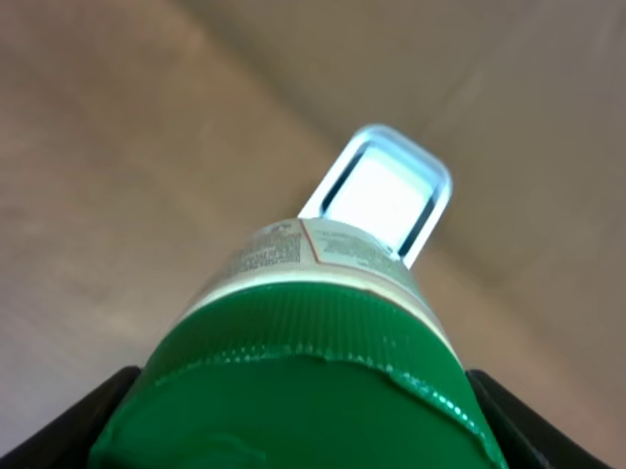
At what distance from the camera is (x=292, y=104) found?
18.27 inches

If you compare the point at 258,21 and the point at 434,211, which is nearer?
the point at 434,211

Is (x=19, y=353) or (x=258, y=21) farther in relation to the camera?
(x=258, y=21)

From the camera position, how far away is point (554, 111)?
31.1cm

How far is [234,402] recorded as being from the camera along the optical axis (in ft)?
0.205

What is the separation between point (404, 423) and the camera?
0.061 metres

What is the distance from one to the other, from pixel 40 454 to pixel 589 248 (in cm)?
38.7

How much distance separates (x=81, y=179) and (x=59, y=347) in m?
0.132

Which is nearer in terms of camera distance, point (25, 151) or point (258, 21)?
point (25, 151)

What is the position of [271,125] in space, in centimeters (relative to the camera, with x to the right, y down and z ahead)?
(-4.1, -10.9, 44.0)

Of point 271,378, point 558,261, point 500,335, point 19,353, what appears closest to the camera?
point 271,378

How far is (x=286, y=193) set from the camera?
40.6cm

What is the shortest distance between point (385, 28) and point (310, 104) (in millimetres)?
122

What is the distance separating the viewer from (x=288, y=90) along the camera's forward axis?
0.467m

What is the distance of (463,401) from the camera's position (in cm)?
6.7

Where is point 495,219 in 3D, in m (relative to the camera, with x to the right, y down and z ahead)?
(0.159, -0.013, 0.391)

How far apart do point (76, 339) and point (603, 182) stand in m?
0.378

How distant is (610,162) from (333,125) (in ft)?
0.792

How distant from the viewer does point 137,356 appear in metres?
0.296

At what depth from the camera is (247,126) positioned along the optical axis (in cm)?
42.9

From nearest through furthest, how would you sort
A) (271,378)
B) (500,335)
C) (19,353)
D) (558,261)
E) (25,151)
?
(271,378)
(19,353)
(25,151)
(558,261)
(500,335)

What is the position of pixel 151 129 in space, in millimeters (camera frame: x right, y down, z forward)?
(-143, -93, 388)

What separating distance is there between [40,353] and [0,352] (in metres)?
0.022
